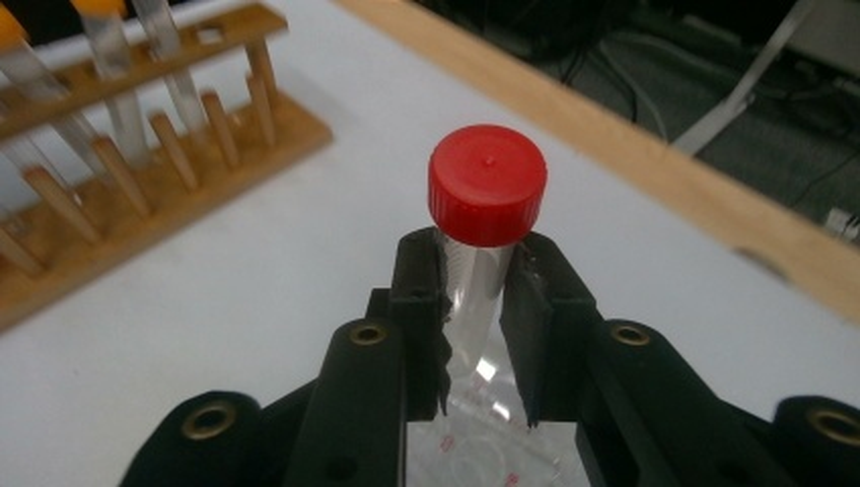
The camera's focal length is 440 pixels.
Prompt: Can I get the width of the cap seen at 487,167?
Response: 1.7cm

Prompt: Is it the wooden rack or the cap seen at 487,167 that's closer to the camera?
Options: the wooden rack | the cap
Response: the cap

